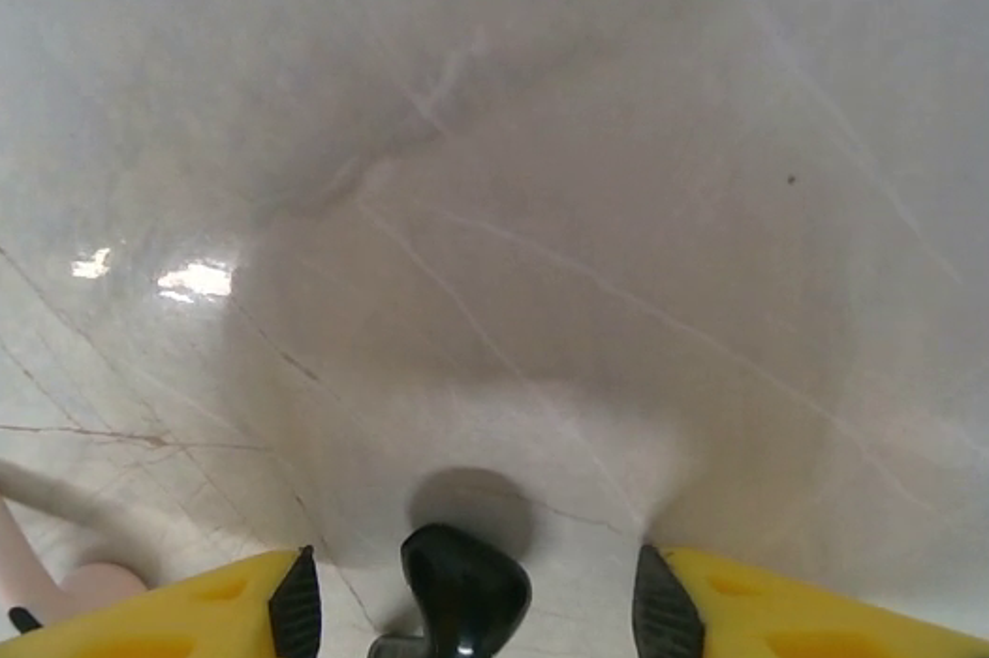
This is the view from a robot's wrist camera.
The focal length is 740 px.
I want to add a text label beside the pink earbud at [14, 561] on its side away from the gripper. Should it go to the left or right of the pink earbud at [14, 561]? left
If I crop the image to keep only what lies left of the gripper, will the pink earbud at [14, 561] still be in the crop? yes
